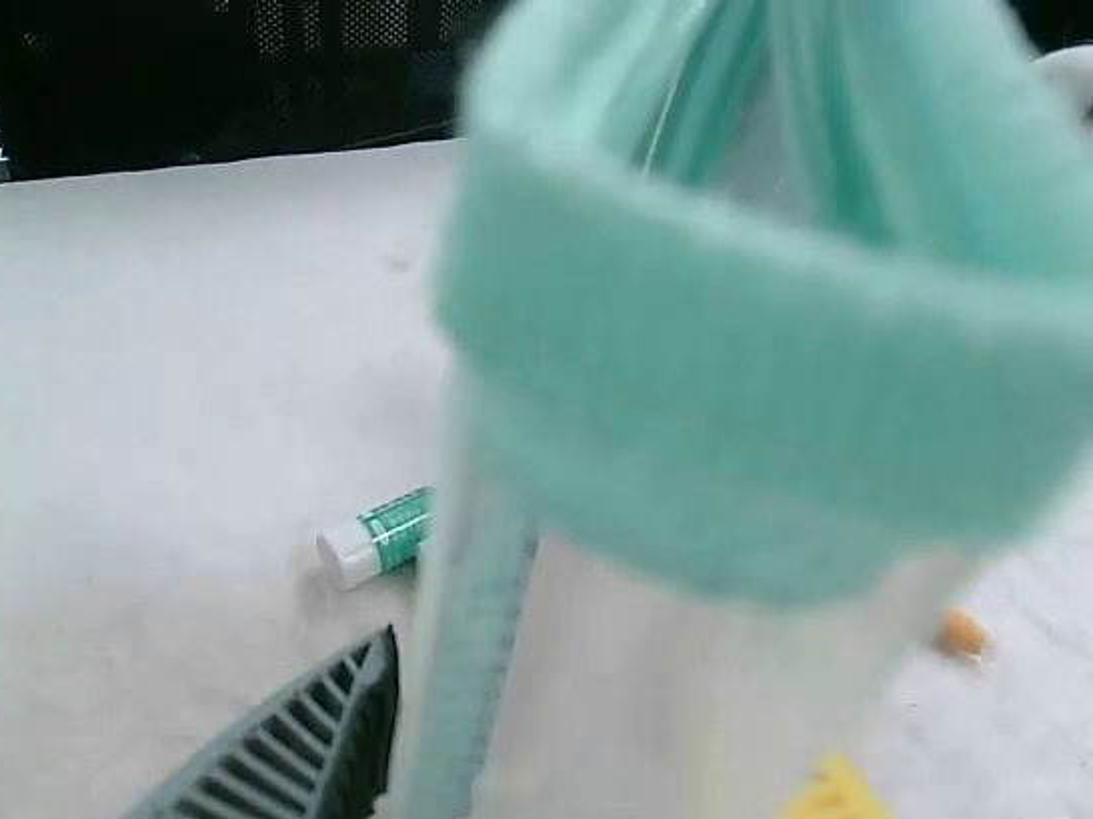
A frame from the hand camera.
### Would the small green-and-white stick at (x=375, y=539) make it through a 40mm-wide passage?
Yes.

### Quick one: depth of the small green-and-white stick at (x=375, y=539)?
Estimated at 27.8cm.

